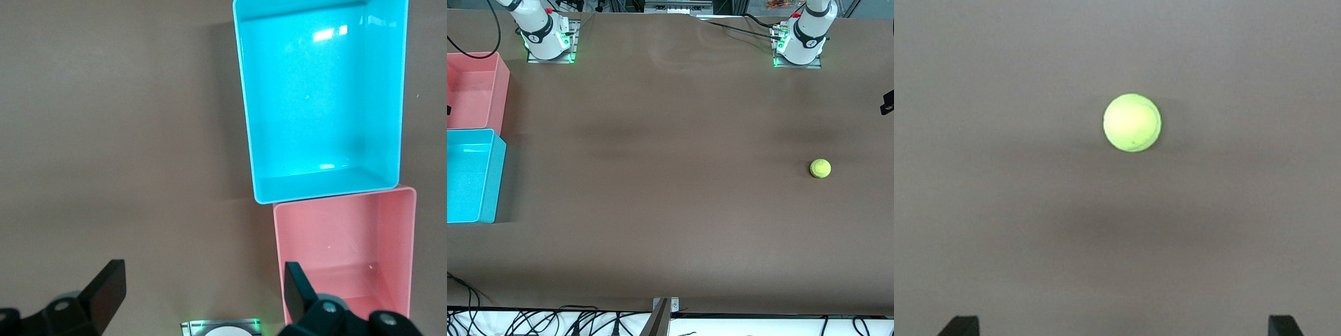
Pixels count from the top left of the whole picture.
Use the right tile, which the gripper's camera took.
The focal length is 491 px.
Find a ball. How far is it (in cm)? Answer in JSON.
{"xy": [1132, 121], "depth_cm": 54.1}
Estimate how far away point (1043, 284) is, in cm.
63.6
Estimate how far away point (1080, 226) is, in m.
0.620
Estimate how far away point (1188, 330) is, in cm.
65.2
